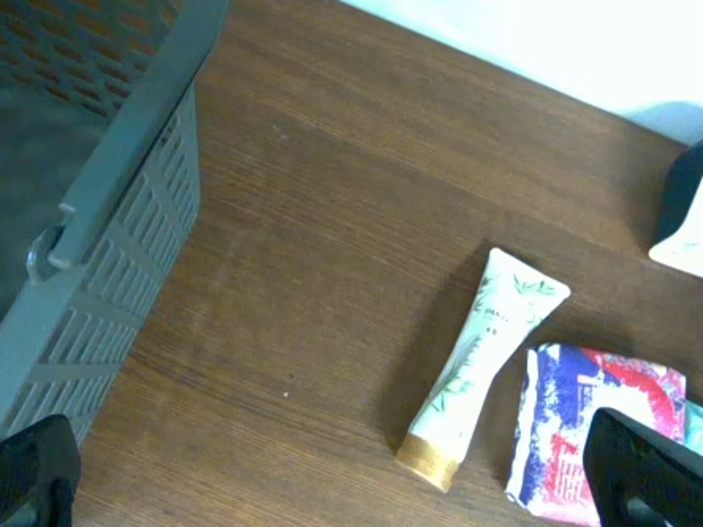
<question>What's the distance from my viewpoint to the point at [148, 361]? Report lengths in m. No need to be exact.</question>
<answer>0.44 m</answer>
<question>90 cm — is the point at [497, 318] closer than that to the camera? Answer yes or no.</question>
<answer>yes</answer>
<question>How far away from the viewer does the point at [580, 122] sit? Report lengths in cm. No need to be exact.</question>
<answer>55 cm</answer>
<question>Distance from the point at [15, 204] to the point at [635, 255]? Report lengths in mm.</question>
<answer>573 mm</answer>
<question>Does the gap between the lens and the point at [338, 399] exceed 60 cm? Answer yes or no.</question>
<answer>no</answer>
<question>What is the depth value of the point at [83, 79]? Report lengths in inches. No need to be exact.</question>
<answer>16 in</answer>
